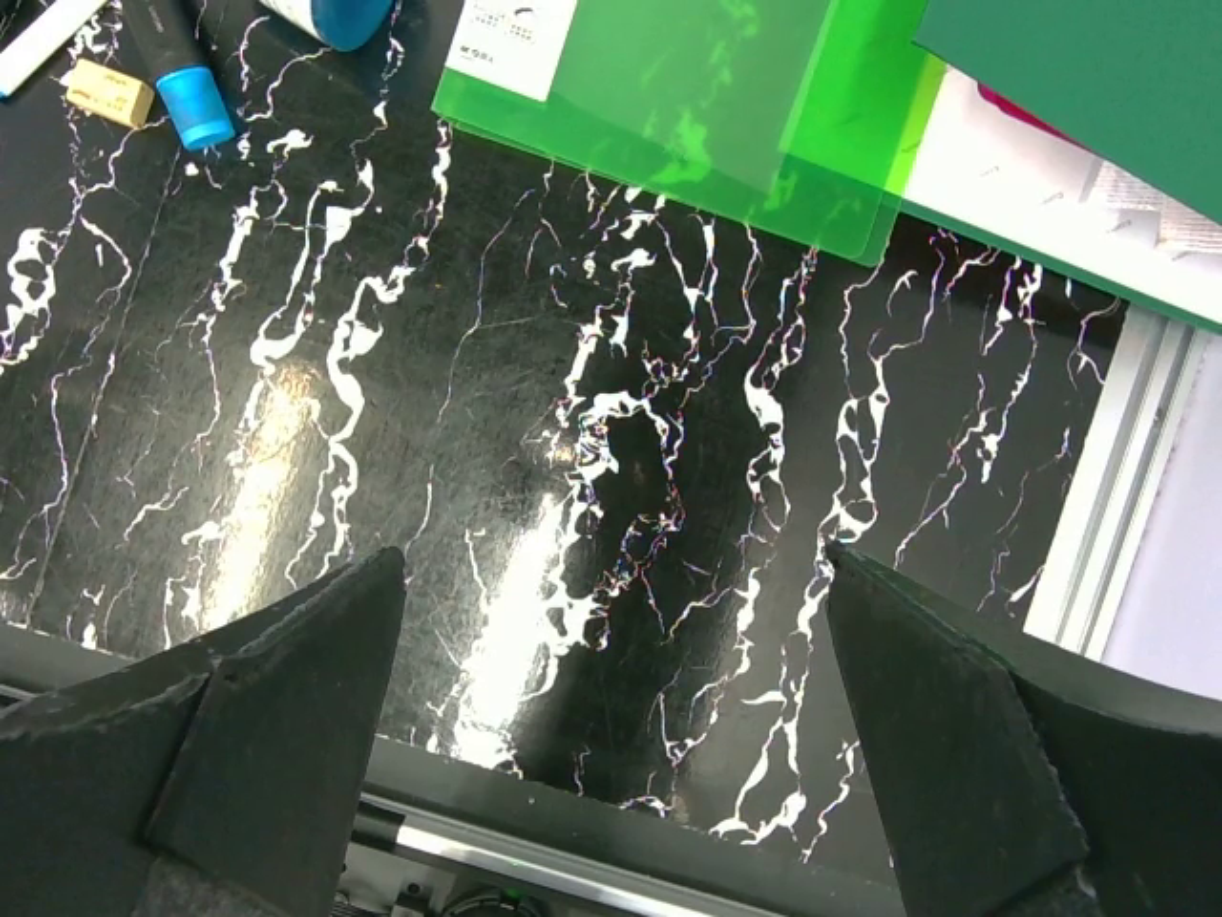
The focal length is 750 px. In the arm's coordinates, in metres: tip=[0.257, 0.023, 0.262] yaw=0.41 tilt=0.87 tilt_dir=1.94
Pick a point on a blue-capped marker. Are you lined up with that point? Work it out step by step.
Blue-capped marker: pixel (163, 33)
Spot straight below the gripper: (594, 504)
Gap right in the picture ≈ -0.212 m
Gap up in the picture ≈ 0.236 m
Picture right, in the arm's axes = (cos(yaw), sin(yaw)) = (cos(0.41), sin(0.41)) = (0.917, 0.399)
Picture up, in the arm's axes = (-sin(yaw), cos(yaw)) = (-0.399, 0.917)
Move = gap right × picture right + gap up × picture up = -0.212 × (0.917, 0.399) + 0.236 × (-0.399, 0.917) = (-0.289, 0.132) m
New position = tip + move = (0.257, 0.023) + (-0.289, 0.132) = (-0.032, 0.155) m
Distance to move = √((-0.289)² + 0.132²) = 0.318 m
Lined up (within 0.02 m)? 0.318 ≥ 0.02, so no
